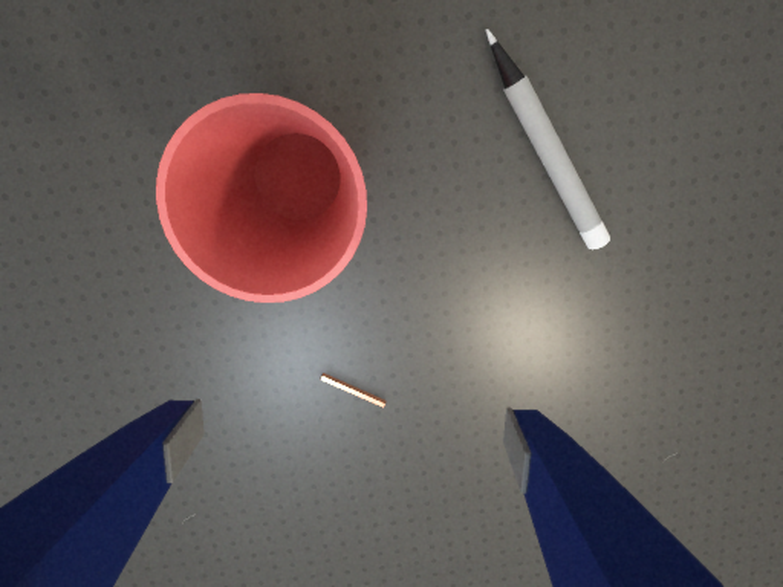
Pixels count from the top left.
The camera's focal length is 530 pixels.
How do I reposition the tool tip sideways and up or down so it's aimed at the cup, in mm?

60 mm left, then 49 mm up.

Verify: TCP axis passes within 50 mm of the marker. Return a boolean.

False

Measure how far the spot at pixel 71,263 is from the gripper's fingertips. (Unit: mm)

225 mm.

